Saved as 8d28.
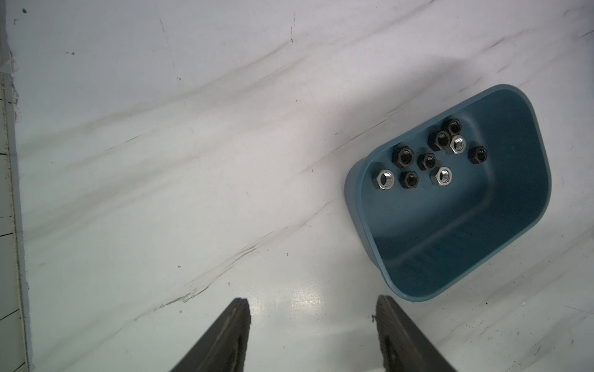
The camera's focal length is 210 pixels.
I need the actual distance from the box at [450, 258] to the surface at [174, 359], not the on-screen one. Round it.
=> approximately 35 cm
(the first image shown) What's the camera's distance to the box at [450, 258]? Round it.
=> approximately 27 cm
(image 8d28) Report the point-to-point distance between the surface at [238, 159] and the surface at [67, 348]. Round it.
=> approximately 24 cm
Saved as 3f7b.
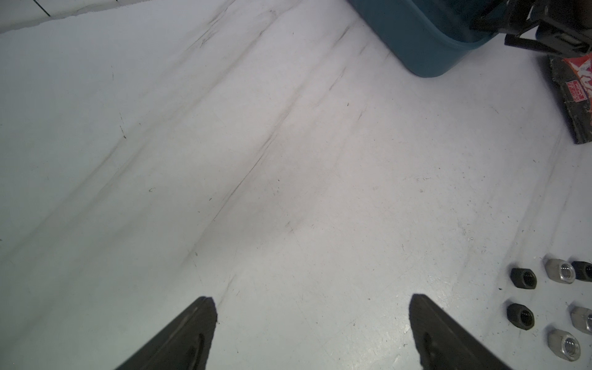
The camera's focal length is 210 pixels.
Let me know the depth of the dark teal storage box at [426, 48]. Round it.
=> approximately 26 cm
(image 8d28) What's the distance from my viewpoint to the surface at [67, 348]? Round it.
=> approximately 21 cm
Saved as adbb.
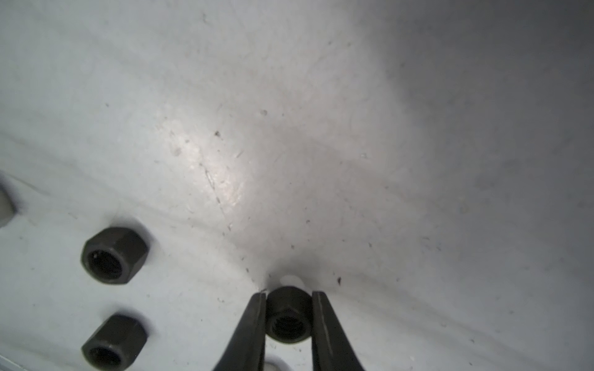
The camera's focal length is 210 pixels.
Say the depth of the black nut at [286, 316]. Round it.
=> approximately 9 cm
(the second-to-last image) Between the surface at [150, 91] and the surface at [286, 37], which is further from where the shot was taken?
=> the surface at [286, 37]
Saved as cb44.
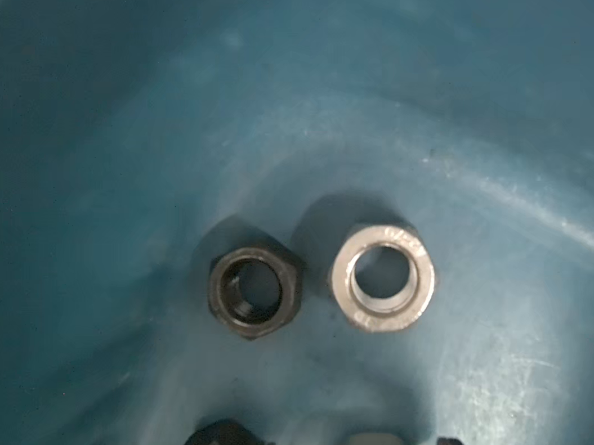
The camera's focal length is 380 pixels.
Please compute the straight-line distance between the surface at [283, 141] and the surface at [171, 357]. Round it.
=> approximately 6 cm
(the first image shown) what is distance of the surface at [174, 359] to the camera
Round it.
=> approximately 23 cm
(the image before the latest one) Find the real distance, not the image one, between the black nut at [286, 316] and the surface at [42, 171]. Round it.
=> approximately 11 cm
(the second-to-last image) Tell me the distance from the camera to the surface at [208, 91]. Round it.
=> approximately 7 cm
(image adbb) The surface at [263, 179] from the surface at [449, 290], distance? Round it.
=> approximately 10 cm
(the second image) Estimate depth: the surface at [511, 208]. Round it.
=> approximately 27 cm
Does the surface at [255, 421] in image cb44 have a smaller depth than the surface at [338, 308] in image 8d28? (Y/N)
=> Y
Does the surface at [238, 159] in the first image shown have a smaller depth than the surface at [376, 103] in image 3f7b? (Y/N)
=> Y
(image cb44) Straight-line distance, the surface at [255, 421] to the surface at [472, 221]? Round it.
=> approximately 8 cm
